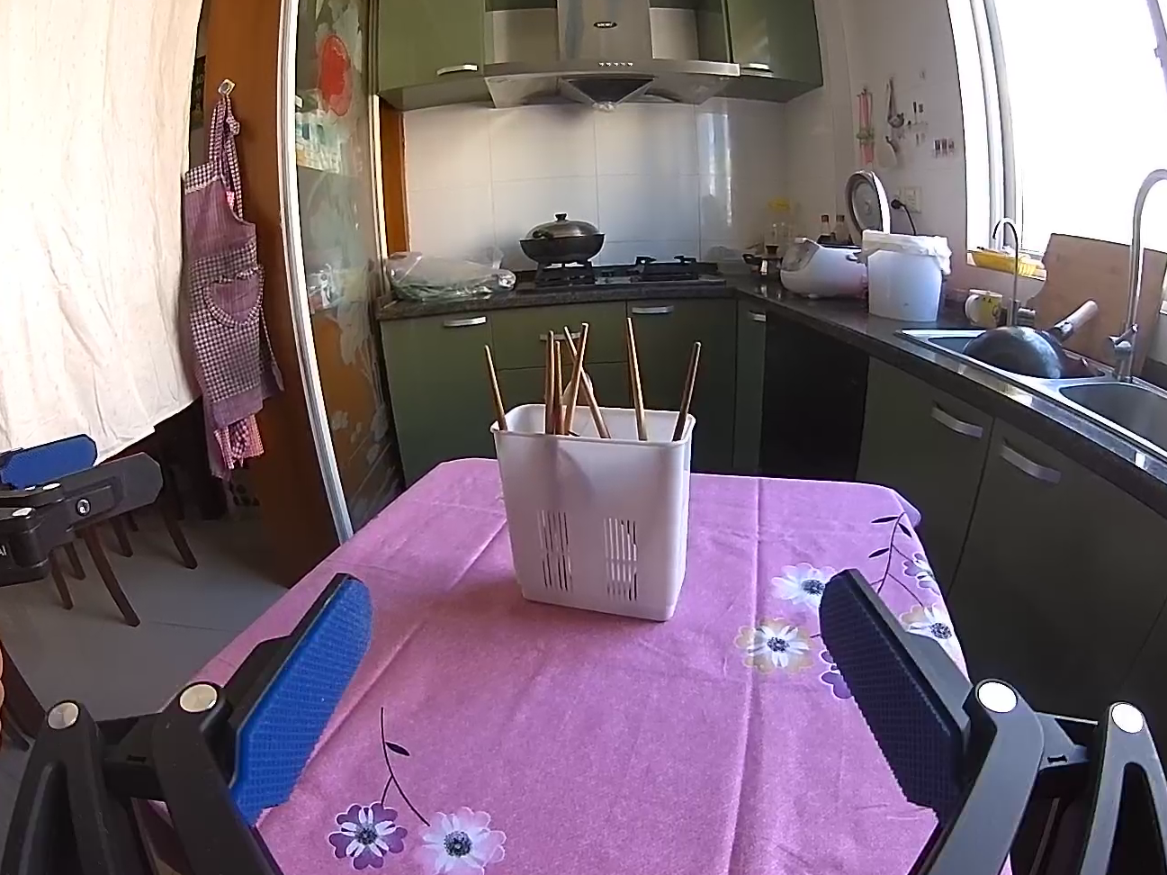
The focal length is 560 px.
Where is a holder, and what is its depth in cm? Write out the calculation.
Position in the image: (599, 520)
Opposite edges: (505, 506), (687, 517)
Span in pixels = √((687 - 505)² + (517 - 506)²) = 182 px
Real span ≈ 13.9 cm
Distance from the camera = focal length × real span / span in pixels = 560 × 13.9 / 182 = 42.8 cm
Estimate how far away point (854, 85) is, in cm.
167.1
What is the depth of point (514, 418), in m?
0.442
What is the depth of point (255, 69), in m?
1.037
